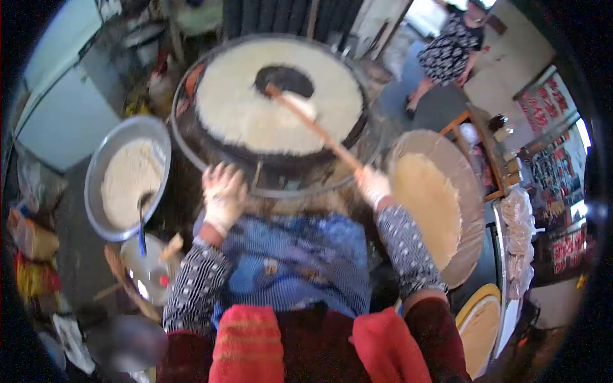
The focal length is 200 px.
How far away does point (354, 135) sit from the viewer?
59.9cm

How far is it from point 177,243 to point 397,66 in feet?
6.649

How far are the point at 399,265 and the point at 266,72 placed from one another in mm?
702

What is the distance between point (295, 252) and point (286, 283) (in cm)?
10.8

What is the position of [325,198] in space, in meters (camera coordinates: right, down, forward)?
(0.138, 0.049, 1.078)

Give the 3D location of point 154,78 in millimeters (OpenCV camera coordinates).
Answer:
(-892, -682, 798)

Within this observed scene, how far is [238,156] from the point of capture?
20.77 inches

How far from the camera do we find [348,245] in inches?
23.54

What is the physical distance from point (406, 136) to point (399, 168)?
0.224m

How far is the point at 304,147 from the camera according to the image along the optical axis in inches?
21.29

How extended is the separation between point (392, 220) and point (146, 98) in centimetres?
140.6

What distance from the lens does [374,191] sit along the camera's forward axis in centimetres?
48.1

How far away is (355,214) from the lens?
106.7 centimetres

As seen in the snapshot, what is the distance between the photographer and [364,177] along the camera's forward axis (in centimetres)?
50.7

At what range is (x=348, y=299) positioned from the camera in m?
0.445

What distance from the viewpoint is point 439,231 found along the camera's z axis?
0.855 metres

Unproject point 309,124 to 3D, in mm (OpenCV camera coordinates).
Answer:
(25, -192, 556)
